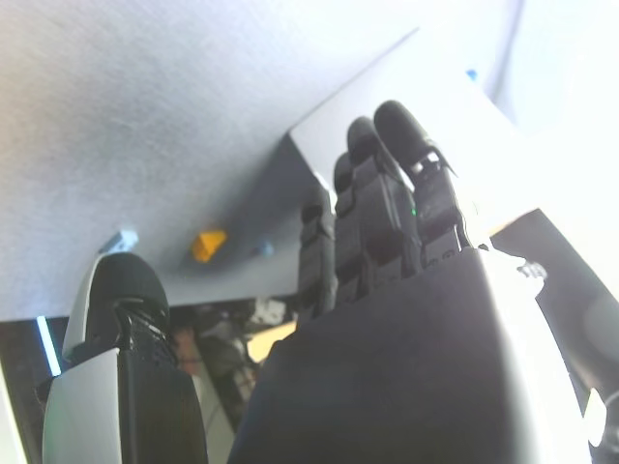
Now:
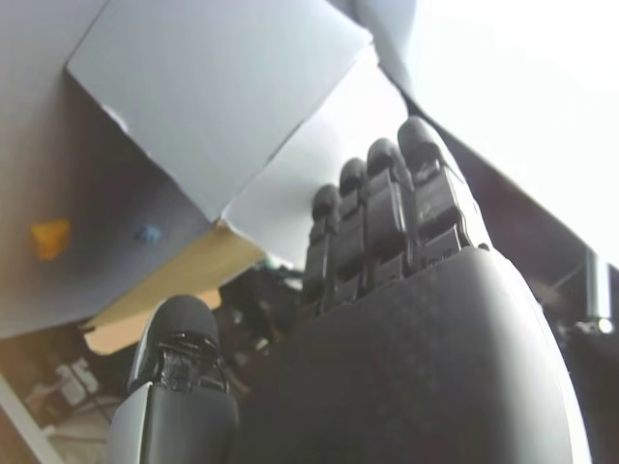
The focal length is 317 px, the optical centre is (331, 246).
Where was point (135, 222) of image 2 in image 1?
[262, 239]
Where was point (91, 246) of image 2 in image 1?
[225, 253]
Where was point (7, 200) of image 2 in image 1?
[199, 214]
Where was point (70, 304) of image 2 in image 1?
[186, 292]
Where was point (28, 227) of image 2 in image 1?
[199, 234]
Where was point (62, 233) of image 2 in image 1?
[219, 243]
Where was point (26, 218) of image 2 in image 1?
[202, 228]
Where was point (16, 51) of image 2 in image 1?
[265, 120]
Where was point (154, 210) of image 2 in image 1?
[278, 232]
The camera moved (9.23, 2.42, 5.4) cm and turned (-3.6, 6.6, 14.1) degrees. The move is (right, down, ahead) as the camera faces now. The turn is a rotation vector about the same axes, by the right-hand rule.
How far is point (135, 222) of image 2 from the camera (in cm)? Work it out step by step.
In image 1: (262, 239)
Lens distortion: small
Corrected for the turn = (262, 239) rotated by (3.6, -6.6, -14.1) degrees = (221, 241)
Parallax in x = 221 − 135 = 86 px
Pixels from centre = 221 − 331 = -110 px
Depth = (focal length × move right − pixels from centre × move ahead) ÷ parallax = (317 × 9.23 − (-110) × 5.4) ÷ 86 = (2925.91 − (-594)) ÷ 86 = 3519.91 ÷ 86 = 40.9 cm
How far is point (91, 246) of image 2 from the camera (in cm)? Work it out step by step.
In image 1: (225, 253)
Lens distortion: small
Corrected for the turn = (225, 253) rotated by (3.6, -6.6, -14.1) degrees = (186, 264)
Parallax in x = 186 − 91 = 95 px
Pixels from centre = 186 − 331 = -145 px
Depth = (focal length × move right − pixels from centre × move ahead) ÷ parallax = (317 × 9.23 − (-145) × 5.4) ÷ 95 = (2925.91 − (-783)) ÷ 95 = 3708.91 ÷ 95 = 39.0 cm
